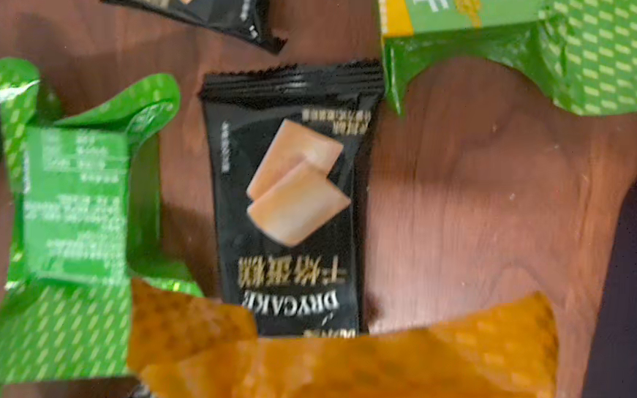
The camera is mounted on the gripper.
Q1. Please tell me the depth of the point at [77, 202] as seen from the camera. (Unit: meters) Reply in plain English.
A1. Looks like 0.152 m.

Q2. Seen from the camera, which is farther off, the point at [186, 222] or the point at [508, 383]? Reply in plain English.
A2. It's the point at [186, 222].

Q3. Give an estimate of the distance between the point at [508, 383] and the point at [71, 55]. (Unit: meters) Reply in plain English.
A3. Looks like 0.150 m.

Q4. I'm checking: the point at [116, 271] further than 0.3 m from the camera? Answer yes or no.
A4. No.

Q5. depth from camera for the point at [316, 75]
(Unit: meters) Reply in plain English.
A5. Approximately 0.145 m.

